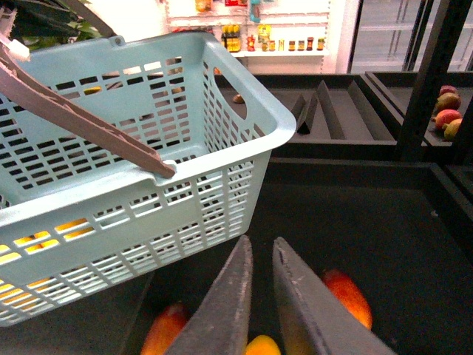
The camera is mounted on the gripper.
How far does the camera sit from the basket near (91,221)? (Unit: centimeters)
23.7 centimetres
How far does the camera sit from the brown handle near (18,86)? (Unit: centimeters)
15.2 centimetres
Whether the basket is to the gripper's right.
no
lateral/vertical alignment correction for the brown handle near (18,86)
(Unit: centimeters)
left: 12.2 centimetres, up: 3.6 centimetres
